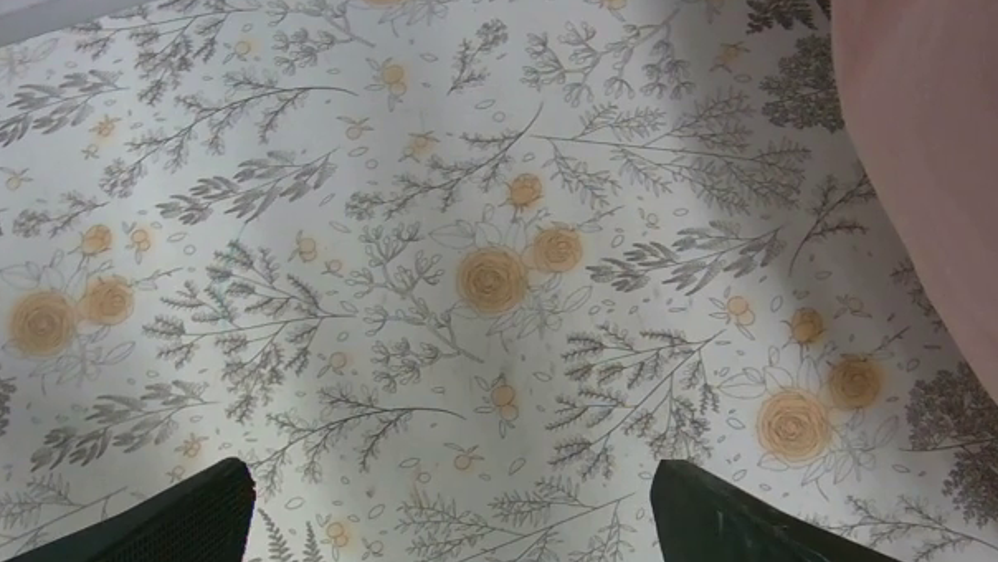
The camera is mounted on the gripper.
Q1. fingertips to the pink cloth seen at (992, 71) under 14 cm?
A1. Nope

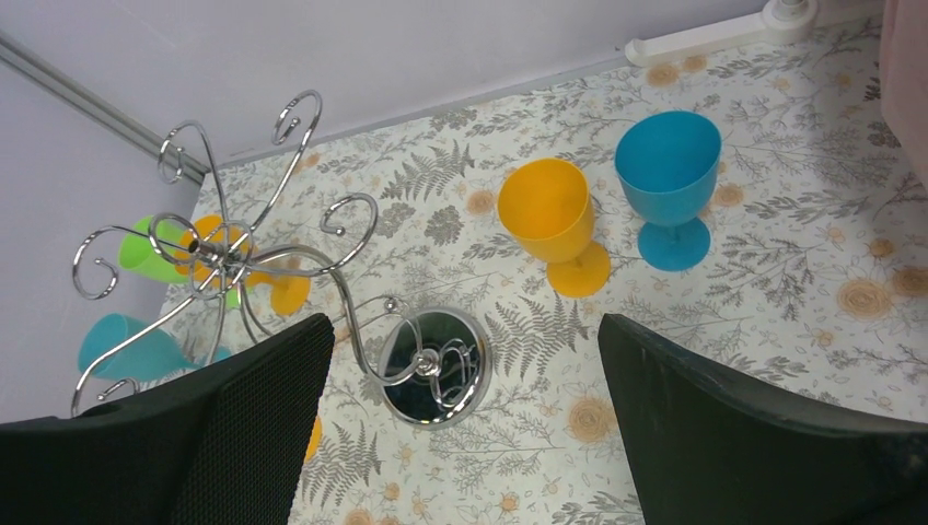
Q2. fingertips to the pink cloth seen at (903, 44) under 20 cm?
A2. Nope

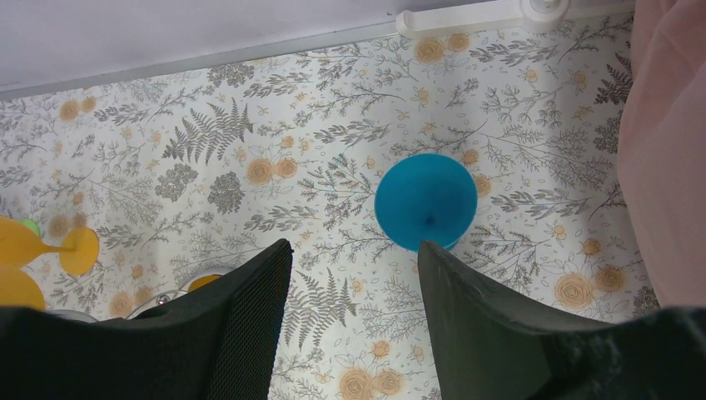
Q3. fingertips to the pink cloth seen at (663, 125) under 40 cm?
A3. Yep

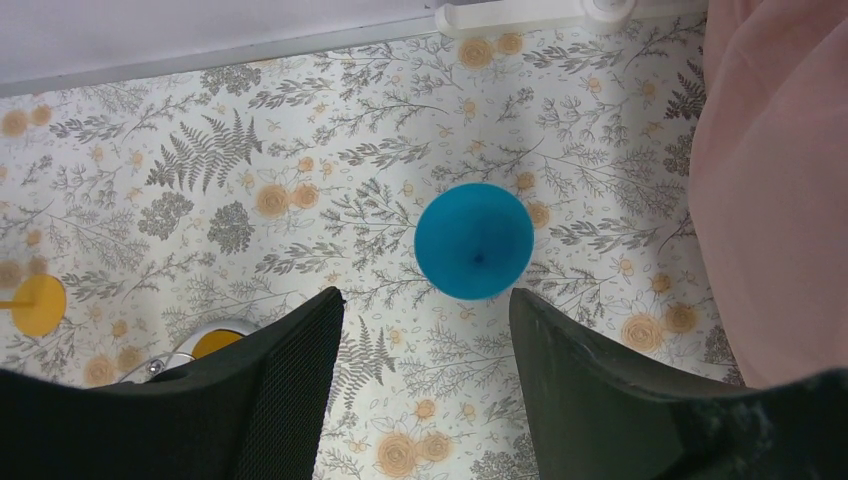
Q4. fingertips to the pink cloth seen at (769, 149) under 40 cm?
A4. Yep

